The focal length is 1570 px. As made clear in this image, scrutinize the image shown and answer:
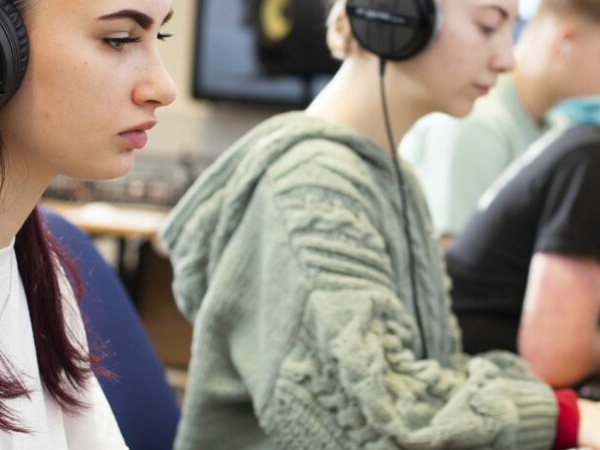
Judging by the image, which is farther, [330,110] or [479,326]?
[479,326]

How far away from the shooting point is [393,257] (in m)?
1.61

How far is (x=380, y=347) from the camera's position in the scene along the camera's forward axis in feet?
4.68

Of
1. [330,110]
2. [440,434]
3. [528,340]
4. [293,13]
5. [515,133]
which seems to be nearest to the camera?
[440,434]

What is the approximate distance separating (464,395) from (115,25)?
0.58m

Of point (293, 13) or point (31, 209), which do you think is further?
point (293, 13)

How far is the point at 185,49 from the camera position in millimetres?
5667

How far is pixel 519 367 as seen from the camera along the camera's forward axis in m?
1.63

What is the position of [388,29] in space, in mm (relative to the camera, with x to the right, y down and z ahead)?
(93, -204, 1635)

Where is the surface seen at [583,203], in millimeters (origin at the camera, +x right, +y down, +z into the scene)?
(376, -29, 2059)

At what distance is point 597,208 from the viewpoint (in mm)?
2054

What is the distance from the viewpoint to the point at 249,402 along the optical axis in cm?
156

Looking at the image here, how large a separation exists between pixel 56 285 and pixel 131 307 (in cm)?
51

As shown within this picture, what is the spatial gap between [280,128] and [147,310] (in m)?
3.23

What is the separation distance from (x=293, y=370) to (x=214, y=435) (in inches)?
6.9

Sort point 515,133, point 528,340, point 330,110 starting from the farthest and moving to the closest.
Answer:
point 515,133
point 528,340
point 330,110

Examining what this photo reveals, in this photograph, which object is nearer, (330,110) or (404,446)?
(404,446)

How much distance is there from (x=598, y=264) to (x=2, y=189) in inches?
45.7

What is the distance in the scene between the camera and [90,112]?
103cm

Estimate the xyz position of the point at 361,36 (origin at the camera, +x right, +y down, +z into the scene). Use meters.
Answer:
(0.07, -0.20, 1.64)

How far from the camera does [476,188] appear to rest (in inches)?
117

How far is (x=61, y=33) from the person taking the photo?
3.35 feet

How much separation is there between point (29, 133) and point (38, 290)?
0.17 metres
